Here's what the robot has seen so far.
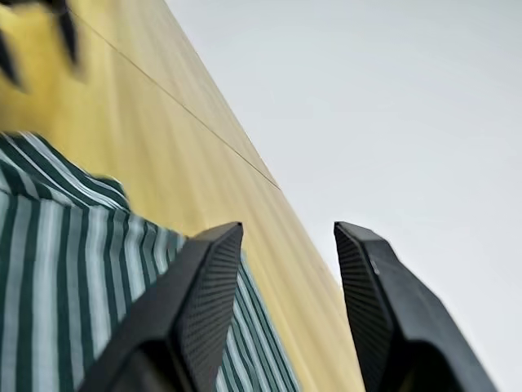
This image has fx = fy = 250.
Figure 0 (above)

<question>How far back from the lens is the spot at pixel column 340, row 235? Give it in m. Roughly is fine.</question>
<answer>0.09 meters.</answer>
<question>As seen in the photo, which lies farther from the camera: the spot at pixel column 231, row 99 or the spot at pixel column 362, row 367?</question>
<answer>The spot at pixel column 231, row 99.</answer>
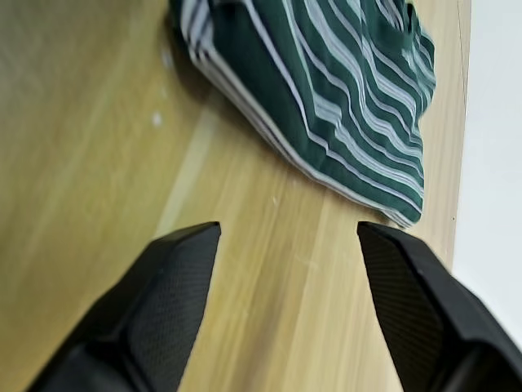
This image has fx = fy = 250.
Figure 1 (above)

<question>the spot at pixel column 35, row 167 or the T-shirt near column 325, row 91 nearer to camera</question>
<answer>The spot at pixel column 35, row 167.</answer>
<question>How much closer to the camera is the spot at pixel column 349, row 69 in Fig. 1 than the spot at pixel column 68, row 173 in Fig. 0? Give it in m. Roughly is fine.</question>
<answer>0.03 meters.</answer>
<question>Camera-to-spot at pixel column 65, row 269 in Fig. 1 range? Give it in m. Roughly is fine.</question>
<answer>0.10 meters.</answer>
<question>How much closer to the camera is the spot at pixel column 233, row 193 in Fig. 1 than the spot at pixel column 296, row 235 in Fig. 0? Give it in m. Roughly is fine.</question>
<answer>0.56 meters.</answer>
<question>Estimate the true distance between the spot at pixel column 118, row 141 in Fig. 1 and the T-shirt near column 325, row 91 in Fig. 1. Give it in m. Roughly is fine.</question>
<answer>0.13 meters.</answer>
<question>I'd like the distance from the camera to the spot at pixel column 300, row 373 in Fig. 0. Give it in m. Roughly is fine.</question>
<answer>0.35 meters.</answer>
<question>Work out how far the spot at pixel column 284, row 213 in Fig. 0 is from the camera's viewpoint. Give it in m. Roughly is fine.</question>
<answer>0.73 meters.</answer>
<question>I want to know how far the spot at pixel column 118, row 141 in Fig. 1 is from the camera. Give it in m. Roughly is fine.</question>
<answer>0.11 meters.</answer>
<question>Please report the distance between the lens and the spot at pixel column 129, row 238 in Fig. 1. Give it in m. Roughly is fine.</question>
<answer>0.11 meters.</answer>
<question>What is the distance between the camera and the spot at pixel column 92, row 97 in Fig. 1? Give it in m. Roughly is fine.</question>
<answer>0.10 meters.</answer>
